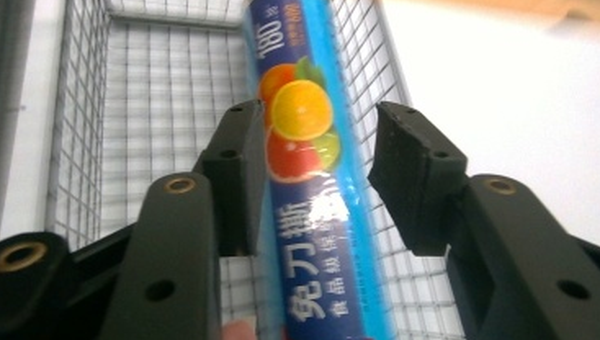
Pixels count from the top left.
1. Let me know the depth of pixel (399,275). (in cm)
23.7 centimeters
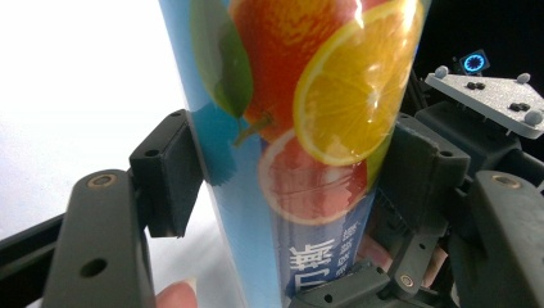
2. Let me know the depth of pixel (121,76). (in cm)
20.4 centimeters
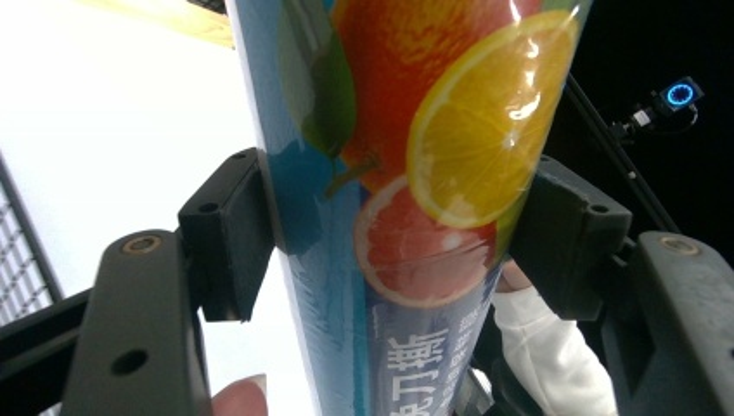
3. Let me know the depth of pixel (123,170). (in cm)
28.7 centimeters
